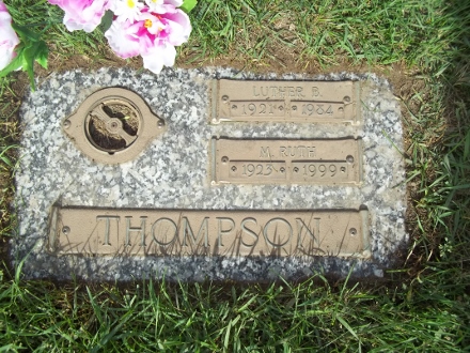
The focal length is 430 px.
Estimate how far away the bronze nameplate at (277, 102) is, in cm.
80.0
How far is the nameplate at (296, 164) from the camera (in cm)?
77.9
